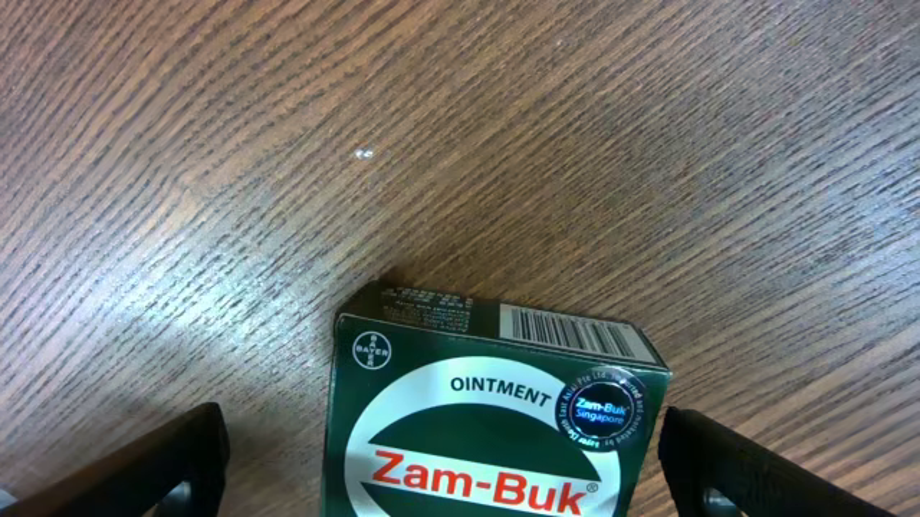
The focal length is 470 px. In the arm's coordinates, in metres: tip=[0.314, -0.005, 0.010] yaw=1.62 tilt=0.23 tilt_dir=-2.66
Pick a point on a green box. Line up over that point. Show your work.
Green box: at (496, 395)
Spot straight below the gripper: (454, 427)
Offset right in the image ≈ 0.007 m
Offset up in the image ≈ 0.009 m
Image right, in the arm's axes = (cos(yaw), sin(yaw)) = (cos(1.62), sin(1.62)) = (-0.049, 0.999)
Image up, in the arm's axes = (-sin(yaw), cos(yaw)) = (-0.999, -0.049)
Move = offset right × image right + offset up × image up = 0.007 × (-0.049, 0.999) + 0.009 × (-0.999, -0.049) = (-0.009, 0.007) m
Goal = tip + move = (0.314, -0.005) + (-0.009, 0.007) = (0.305, 0.002) m
Distance to move = √((-0.009)² + 0.007²) = 0.011 m
Lined up before the move (within 0.02 m)? 0.011 < 0.02, so yes
